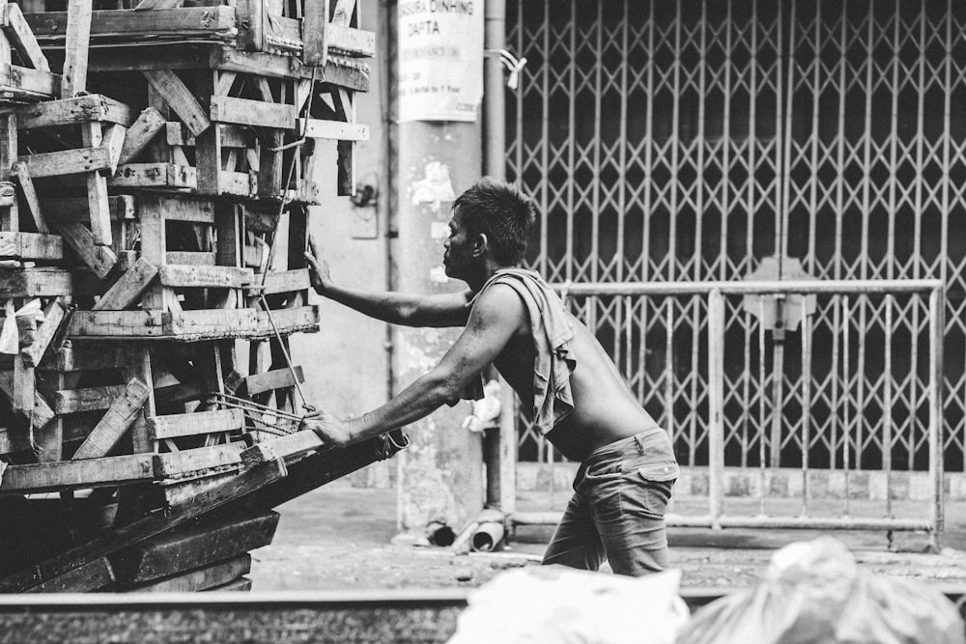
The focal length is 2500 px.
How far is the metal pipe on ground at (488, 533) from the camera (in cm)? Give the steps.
Opposite edges: (488, 508), (488, 552)
True span ≈ 22.2 cm
Apparent span = 552 - 508 = 44 px
Distance from the camera = focal length * true span / apparent span = 2500 * 22.2 / 44 = 1261.4 cm
